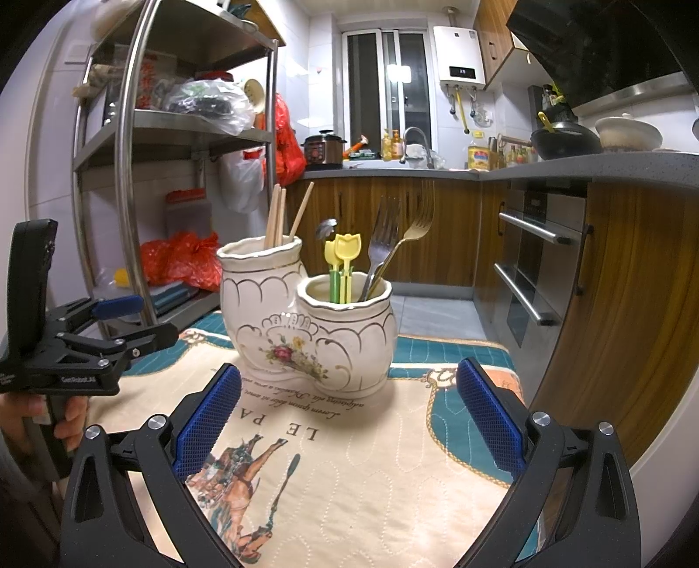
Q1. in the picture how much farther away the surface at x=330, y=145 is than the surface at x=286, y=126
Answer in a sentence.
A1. The extra depth of the surface at x=330, y=145 over the surface at x=286, y=126 is 12.0 inches.

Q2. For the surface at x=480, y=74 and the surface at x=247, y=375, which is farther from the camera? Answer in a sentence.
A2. Ranking the surface at x=480, y=74 and the surface at x=247, y=375 by depth, the farther comes out as the surface at x=480, y=74.

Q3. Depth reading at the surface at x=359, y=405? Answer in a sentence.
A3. The photo places the surface at x=359, y=405 at a depth of 8.9 inches.

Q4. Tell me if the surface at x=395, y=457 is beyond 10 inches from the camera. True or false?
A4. False

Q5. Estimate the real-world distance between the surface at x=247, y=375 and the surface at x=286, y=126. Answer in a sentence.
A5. The straight-line distance between the surface at x=247, y=375 and the surface at x=286, y=126 is 56.1 inches.

